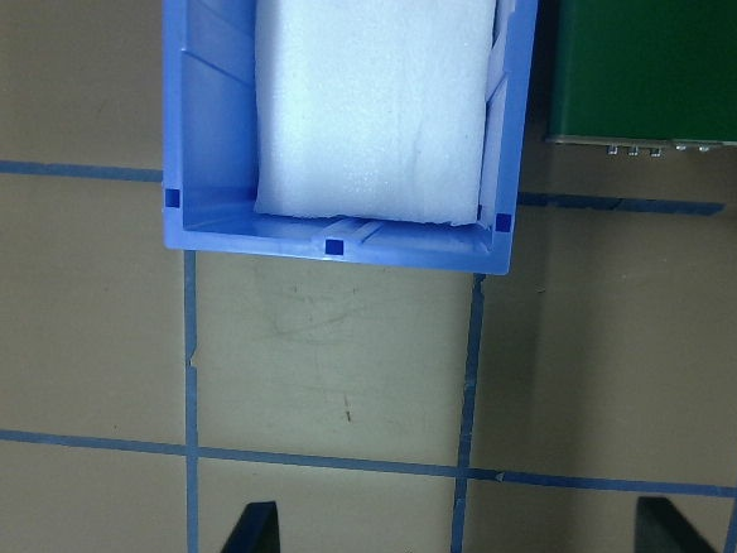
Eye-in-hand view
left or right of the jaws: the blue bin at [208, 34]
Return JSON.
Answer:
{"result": "left"}
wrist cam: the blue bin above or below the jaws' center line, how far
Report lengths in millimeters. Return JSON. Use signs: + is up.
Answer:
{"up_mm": 195}
